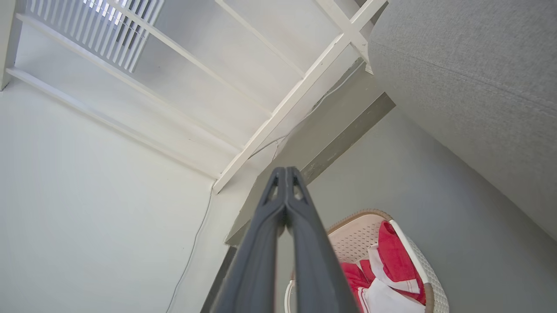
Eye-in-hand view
How do pixel (149, 26) and the sofa seen at (470, 87) compare, which is closer to the camera?
the sofa seen at (470, 87)
Quick one: how much further out is pixel (63, 66) than pixel (504, 28)?
approximately 56.9 centimetres
Hey, which is nearer the camera, pixel (321, 17) or pixel (274, 49)?
pixel (274, 49)
Say how far the sofa seen at (470, 87) is from pixel (311, 84).
approximately 59.6 centimetres
